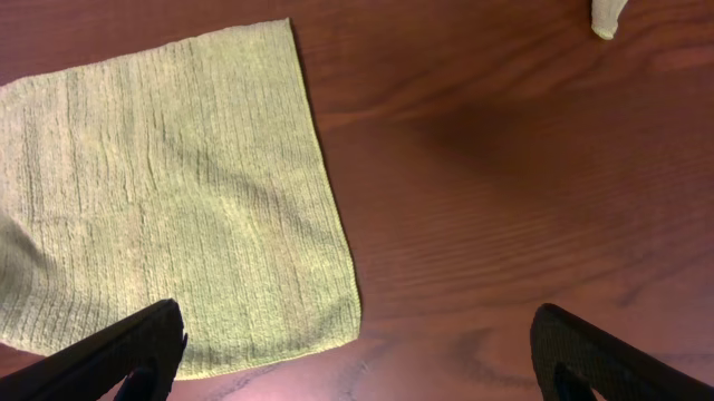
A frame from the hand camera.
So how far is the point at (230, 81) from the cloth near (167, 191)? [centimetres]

11.3

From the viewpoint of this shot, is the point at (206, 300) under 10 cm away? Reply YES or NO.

NO

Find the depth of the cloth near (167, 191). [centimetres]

31.8

